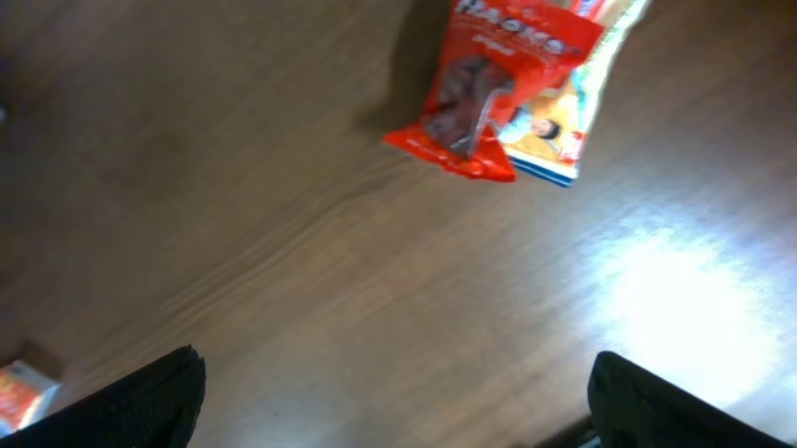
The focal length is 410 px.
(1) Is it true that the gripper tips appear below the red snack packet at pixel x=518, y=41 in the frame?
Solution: Yes.
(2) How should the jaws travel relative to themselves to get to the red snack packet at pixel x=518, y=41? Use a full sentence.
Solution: My fingers reach the red snack packet at pixel x=518, y=41 once I move 89 mm to the right, 70 mm up and 252 mm forward.
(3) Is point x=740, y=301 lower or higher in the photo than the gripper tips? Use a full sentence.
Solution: In the photo, point x=740, y=301 appears higher than the gripper tips.
